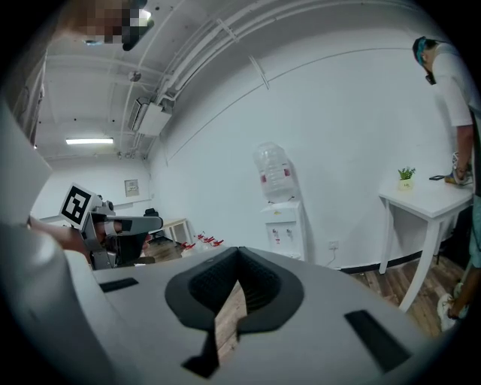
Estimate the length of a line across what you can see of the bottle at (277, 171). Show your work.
Actual span: about 24.7 cm
Opposite edges: (260, 176), (290, 168)
Span in the image = sqrt((290 - 260)^2 + (176 - 168)^2) = 31 px
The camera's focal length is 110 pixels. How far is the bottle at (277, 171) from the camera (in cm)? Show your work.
Depth = focal length * actual span / span in the image = 110 * 24.7 / 31 = 87.6 cm
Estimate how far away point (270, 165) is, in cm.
84.9
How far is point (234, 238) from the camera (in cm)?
147.5
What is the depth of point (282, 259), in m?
0.077
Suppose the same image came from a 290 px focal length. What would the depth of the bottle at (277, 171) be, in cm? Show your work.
Depth = focal length * actual span / span in the image = 290 * 24.7 / 31 = 231.1 cm
